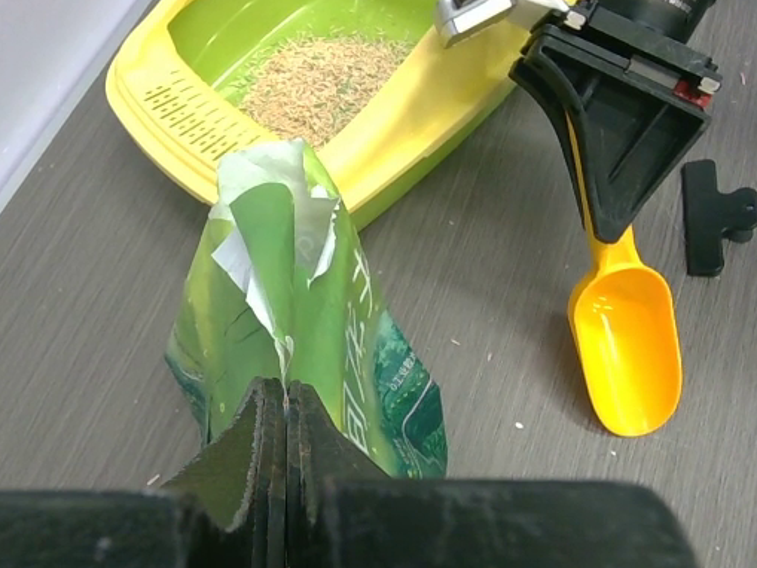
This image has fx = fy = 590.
### How much approach distance remains between the fingertips and the litter box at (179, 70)?
38.8 cm

### The litter box sideways from the fingers: how far?
9.1 cm to the left

